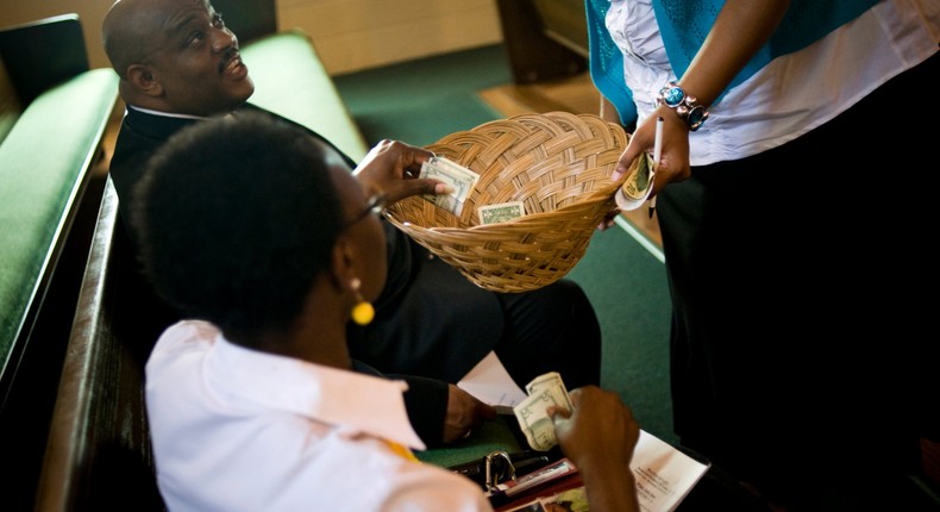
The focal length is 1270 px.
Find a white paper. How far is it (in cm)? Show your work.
Location: (493, 385)
Edges: (471, 369), (518, 403)
Span in the image = √((518 − 471)² + (403 − 369)²) = 58 px
Real span ≈ 8.7 cm
Depth = focal length × real span ÷ span in the image = 1270 × 8.7 ÷ 58 = 190.5 cm
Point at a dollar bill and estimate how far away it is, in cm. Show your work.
Location: (539, 410)
Edges: (533, 449), (551, 372)
Span in the image = √((551 − 533)² + (449 − 372)²) = 79 px
Real span ≈ 9.8 cm
Depth = focal length × real span ÷ span in the image = 1270 × 9.8 ÷ 79 = 157.5 cm
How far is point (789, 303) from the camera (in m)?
1.911
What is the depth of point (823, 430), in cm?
202.4
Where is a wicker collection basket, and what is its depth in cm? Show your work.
Location: (526, 176)
Edges: (433, 253), (624, 133)
Span in the image = √((624 − 433)² + (253 − 133)²) = 226 px
Real span ≈ 33.8 cm
Depth = focal length × real span ÷ span in the image = 1270 × 33.8 ÷ 226 = 189.9 cm
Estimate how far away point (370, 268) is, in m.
1.395
